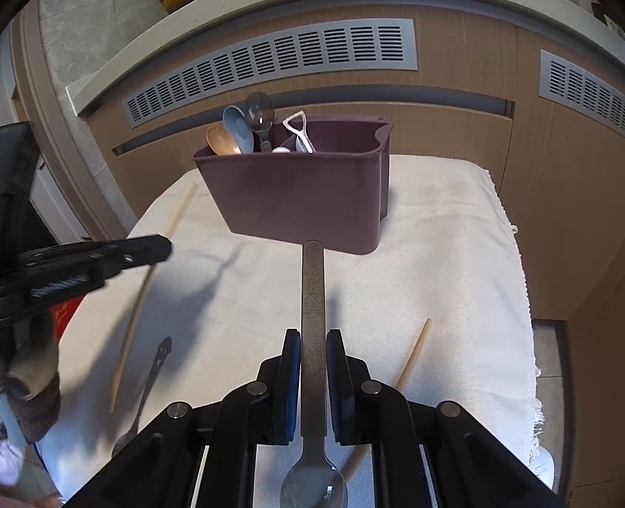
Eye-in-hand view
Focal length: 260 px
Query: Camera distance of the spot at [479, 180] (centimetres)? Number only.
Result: 28.2
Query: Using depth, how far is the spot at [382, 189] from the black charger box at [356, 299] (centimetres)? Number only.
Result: Not in the image.
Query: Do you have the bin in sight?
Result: Yes.
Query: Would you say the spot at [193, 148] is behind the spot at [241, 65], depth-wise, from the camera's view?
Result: Yes.
